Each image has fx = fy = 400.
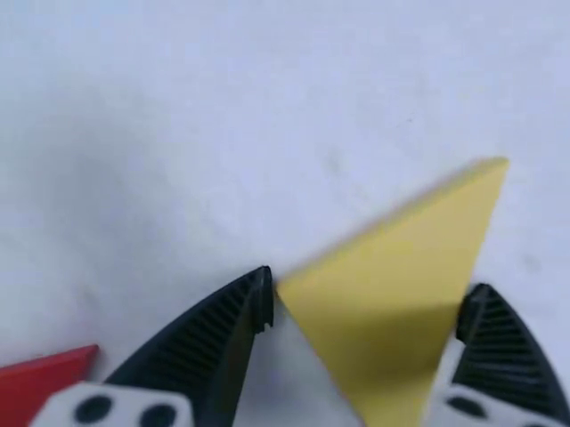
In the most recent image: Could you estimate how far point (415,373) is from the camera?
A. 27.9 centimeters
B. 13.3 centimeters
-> B
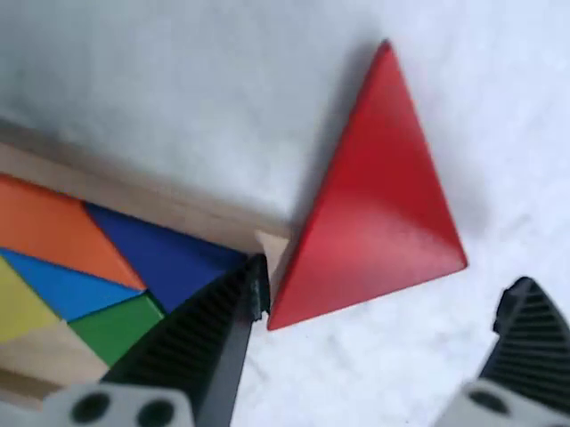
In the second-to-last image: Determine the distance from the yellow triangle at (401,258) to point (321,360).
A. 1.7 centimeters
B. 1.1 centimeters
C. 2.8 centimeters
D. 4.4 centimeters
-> D
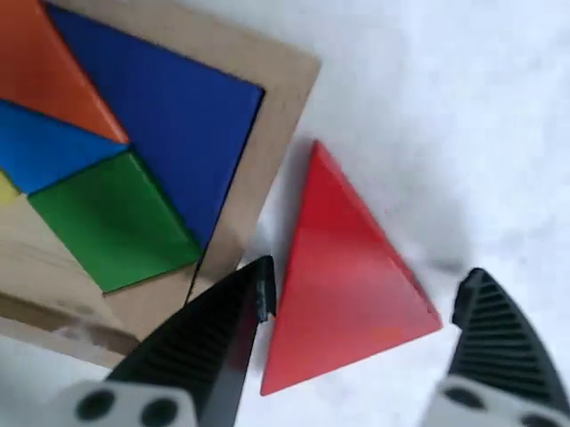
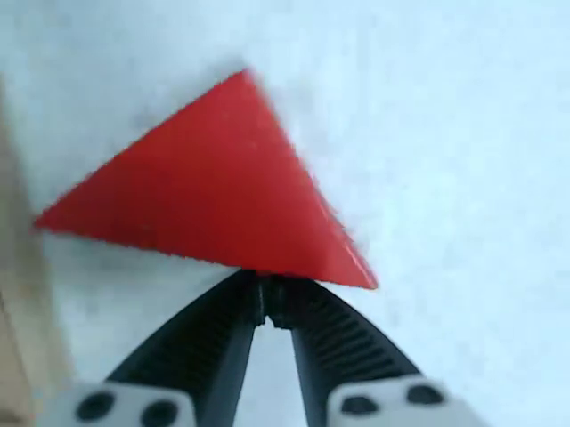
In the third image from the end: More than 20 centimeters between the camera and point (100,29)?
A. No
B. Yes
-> A
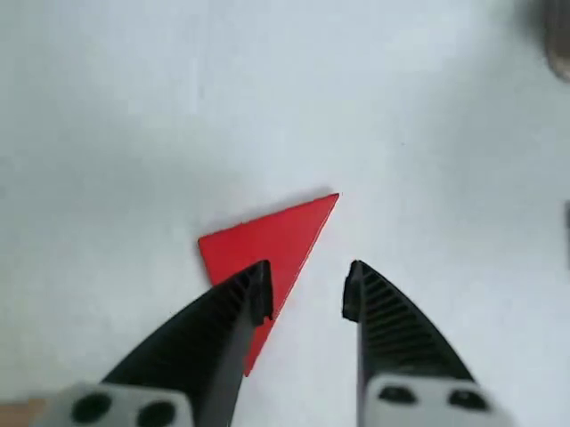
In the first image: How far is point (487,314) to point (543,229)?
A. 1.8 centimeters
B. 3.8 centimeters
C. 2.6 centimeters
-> B
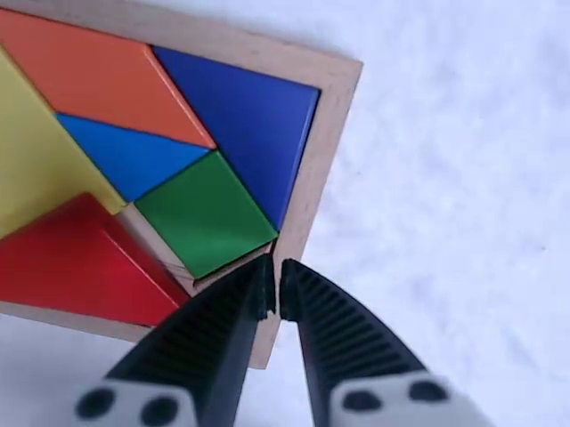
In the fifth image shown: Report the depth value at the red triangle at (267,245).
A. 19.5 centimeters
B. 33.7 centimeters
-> A
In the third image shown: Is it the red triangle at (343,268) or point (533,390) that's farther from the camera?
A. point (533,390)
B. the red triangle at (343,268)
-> B
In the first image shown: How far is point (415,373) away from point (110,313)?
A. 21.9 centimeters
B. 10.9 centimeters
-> B
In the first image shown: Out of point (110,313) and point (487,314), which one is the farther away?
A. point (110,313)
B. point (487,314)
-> A
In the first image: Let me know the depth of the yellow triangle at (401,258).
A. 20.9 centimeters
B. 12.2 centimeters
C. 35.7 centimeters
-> B
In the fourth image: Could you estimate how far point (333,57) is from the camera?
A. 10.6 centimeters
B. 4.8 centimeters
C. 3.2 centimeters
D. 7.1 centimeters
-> A
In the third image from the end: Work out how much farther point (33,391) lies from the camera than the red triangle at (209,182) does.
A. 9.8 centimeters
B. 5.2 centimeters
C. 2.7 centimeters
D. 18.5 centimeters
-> C
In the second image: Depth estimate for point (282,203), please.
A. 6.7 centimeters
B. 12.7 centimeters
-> B
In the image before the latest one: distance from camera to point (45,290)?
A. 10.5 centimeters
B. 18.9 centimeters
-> B
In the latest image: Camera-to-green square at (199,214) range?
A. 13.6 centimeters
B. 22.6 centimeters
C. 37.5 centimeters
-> A
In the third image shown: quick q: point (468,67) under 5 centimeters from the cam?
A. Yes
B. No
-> B
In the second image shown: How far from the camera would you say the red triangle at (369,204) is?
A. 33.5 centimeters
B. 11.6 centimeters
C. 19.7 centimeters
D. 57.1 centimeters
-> B
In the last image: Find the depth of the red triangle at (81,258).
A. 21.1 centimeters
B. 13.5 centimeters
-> B
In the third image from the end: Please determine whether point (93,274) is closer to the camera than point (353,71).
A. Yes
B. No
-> B
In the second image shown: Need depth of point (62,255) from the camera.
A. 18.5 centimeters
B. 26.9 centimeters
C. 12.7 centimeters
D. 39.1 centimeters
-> C
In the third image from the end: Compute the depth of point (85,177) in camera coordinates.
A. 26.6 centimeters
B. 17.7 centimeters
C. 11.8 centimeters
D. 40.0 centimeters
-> C
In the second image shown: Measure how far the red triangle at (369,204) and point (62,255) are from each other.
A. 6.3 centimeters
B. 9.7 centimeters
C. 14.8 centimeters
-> B
